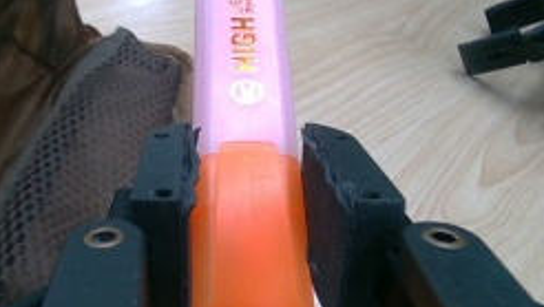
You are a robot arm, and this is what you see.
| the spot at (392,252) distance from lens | 80mm |
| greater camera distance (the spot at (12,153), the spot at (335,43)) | the spot at (335,43) |
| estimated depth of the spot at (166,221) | 75mm |
